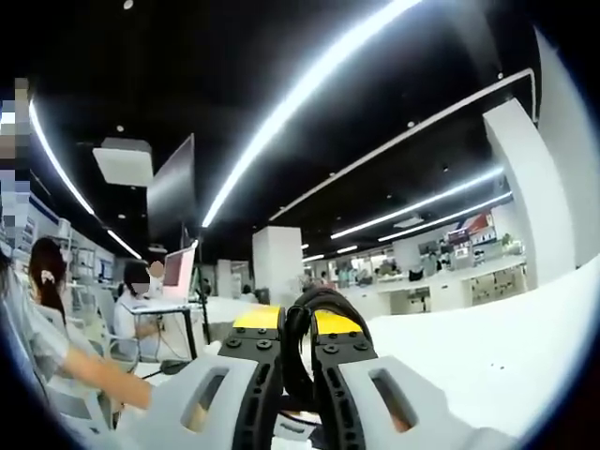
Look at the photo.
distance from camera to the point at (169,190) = 777 millimetres
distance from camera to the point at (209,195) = 3708 millimetres
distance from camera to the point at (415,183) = 3483 millimetres
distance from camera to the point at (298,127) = 2416 millimetres
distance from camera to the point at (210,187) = 3452 millimetres
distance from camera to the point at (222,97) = 1804 millimetres
